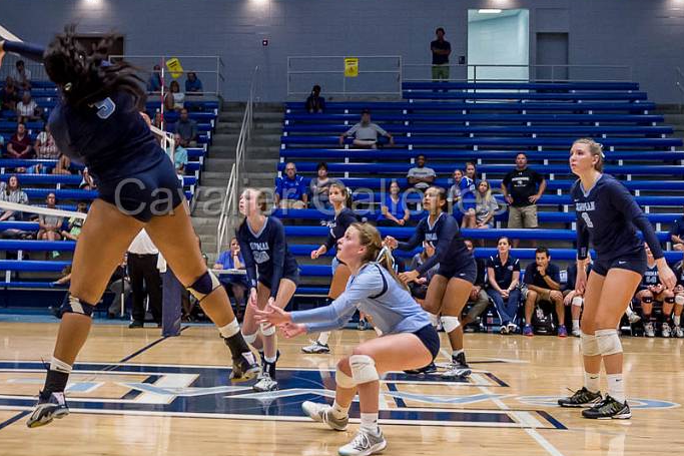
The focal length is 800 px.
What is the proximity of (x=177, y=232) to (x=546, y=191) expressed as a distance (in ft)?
40.4

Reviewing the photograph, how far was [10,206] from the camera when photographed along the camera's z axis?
249 inches

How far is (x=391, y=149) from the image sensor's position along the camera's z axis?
54.9 feet

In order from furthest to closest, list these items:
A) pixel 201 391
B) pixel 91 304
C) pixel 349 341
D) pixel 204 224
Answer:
pixel 204 224 → pixel 349 341 → pixel 201 391 → pixel 91 304

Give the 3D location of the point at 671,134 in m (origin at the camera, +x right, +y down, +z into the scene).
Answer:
(7.31, -2.08, 17.95)

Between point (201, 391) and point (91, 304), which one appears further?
point (201, 391)

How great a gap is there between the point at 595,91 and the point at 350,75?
5815mm

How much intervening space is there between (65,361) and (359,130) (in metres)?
13.2

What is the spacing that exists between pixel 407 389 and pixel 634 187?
10322 mm

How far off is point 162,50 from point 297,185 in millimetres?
7596

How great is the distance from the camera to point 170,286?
35.0 ft

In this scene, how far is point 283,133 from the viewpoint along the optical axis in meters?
17.6

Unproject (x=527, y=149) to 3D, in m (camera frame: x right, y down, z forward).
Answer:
(3.91, -1.66, 17.01)

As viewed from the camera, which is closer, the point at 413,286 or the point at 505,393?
the point at 505,393

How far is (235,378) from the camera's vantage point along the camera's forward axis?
15.7 feet

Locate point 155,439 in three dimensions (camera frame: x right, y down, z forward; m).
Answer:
(-1.06, 1.19, 4.52)

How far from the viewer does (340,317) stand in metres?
4.36

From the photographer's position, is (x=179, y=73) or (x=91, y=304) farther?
(x=179, y=73)

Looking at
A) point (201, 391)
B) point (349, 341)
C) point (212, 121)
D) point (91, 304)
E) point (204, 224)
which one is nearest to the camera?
point (91, 304)

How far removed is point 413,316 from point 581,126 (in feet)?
46.6

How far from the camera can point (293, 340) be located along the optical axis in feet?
34.3

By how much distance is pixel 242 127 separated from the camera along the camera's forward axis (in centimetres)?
1673

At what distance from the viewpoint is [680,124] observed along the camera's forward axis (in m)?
19.0
